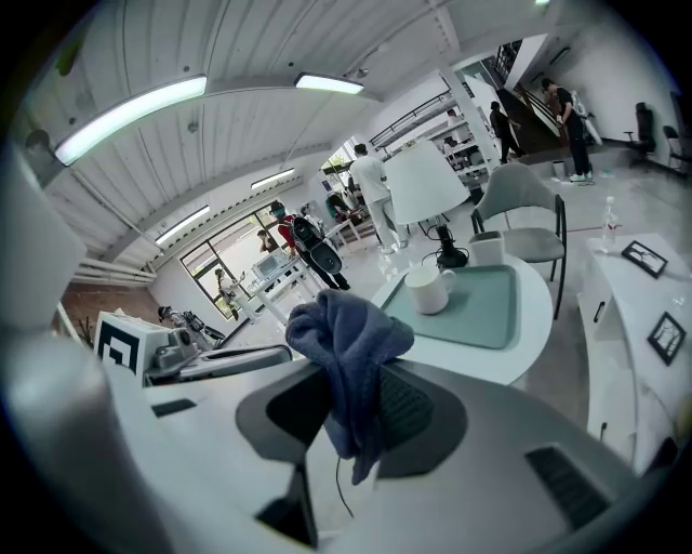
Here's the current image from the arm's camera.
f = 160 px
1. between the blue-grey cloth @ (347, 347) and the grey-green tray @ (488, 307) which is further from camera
grey-green tray
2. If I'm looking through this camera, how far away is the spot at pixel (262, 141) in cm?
216.9
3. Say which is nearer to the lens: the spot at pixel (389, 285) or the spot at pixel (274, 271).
spot at pixel (389, 285)
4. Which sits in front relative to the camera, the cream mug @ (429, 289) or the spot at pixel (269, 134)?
cream mug @ (429, 289)
